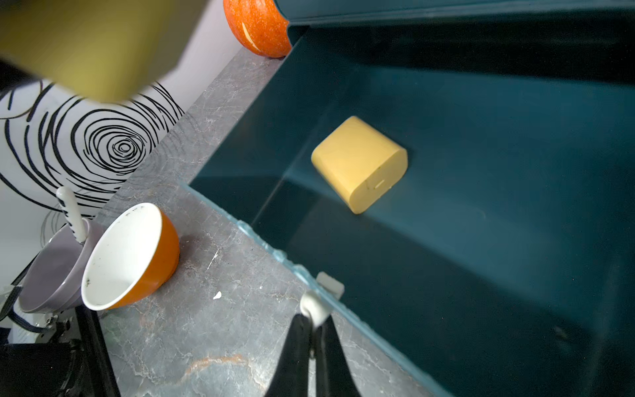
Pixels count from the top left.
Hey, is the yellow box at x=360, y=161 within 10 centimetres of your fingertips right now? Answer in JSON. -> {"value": true}
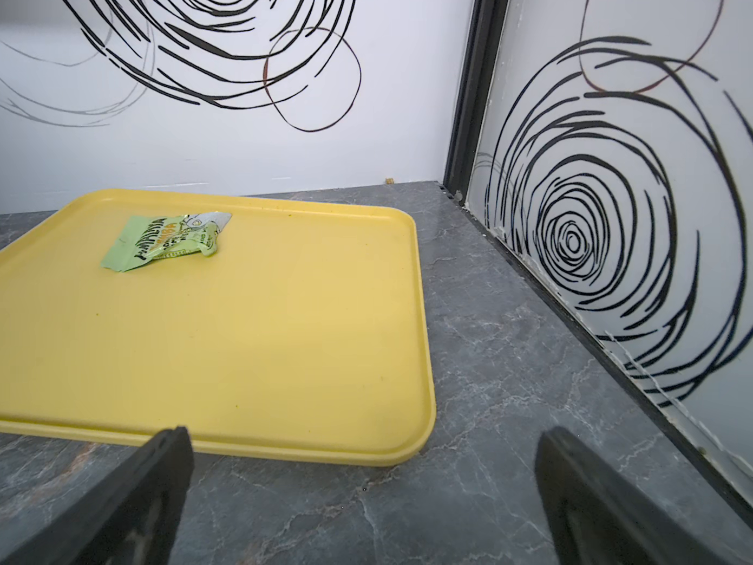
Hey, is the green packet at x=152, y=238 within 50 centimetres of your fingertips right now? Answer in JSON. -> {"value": true}
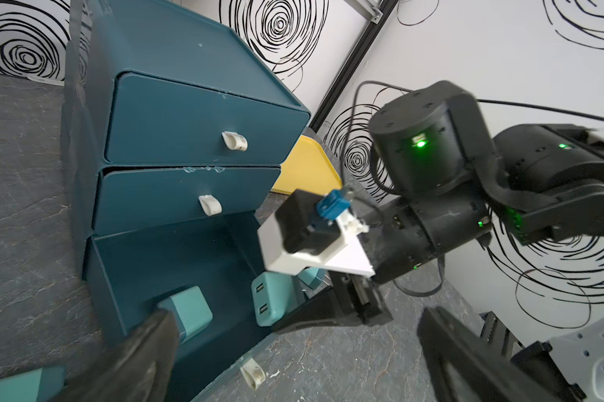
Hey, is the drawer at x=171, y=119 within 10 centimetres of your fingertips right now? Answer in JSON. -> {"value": false}
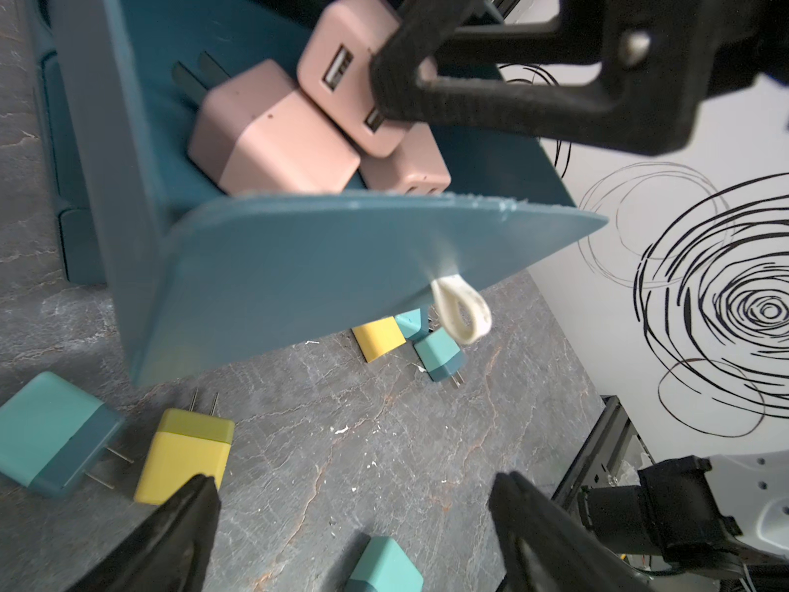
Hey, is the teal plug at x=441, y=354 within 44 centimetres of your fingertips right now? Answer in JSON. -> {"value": true}
